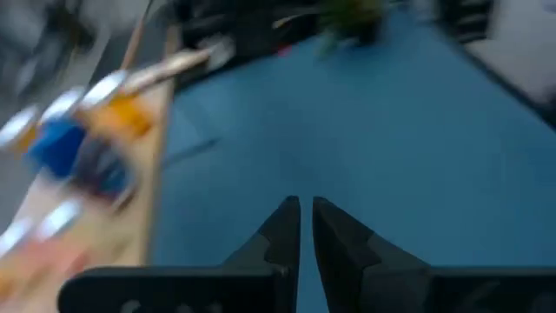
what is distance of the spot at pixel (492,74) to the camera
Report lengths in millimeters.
418 mm
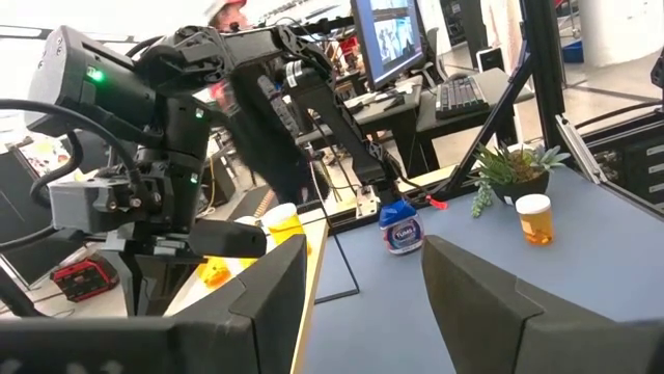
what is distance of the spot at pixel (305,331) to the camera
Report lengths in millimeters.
319 mm
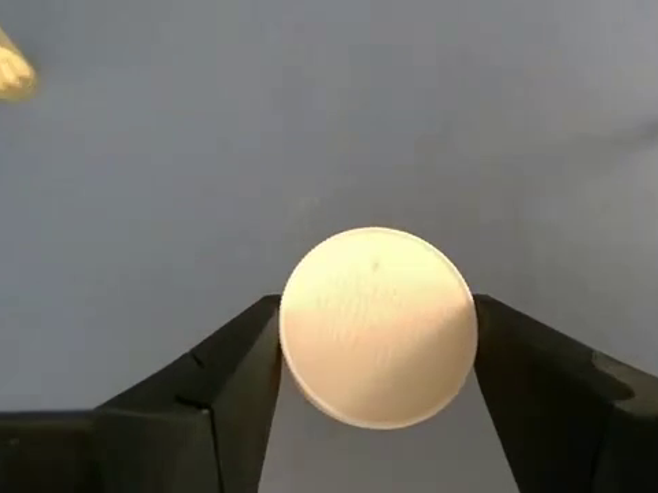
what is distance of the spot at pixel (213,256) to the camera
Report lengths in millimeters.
187 mm
